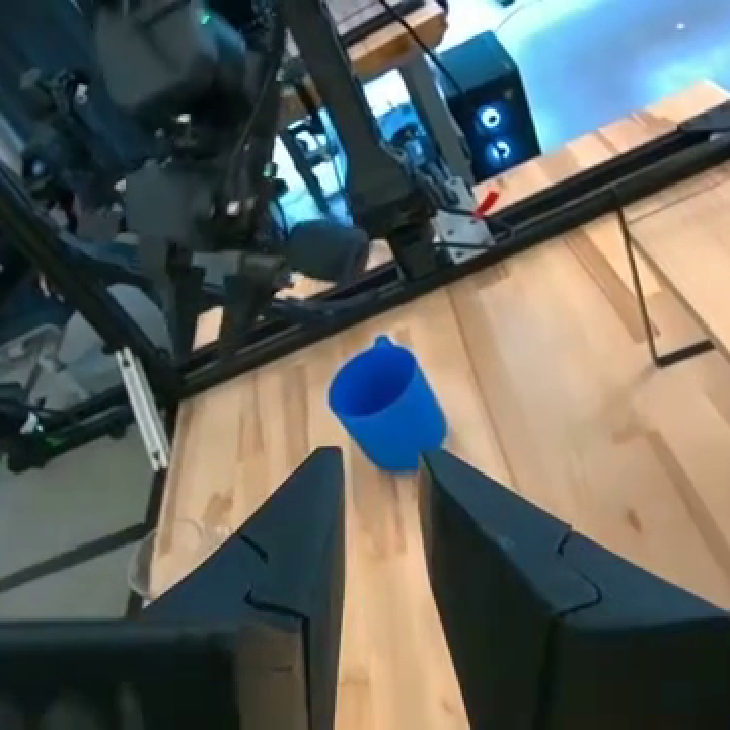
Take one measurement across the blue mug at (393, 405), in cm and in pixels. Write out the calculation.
Real span ≈ 7.8 cm
Opposite edges: (353, 437), (426, 379)
Span in the image = √((426 − 353)² + (437 − 379)²) = 93 px
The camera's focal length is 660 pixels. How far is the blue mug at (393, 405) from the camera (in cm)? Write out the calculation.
Distance = focal length × real span / span in the image = 660 × 7.8 / 93 = 55.4 cm
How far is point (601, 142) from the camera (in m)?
0.824
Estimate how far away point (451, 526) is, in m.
0.090
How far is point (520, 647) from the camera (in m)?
0.070
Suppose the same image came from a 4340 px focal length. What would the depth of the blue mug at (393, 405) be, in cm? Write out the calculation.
Distance = focal length × real span / span in the image = 4340 × 7.8 / 93 = 364.0 cm
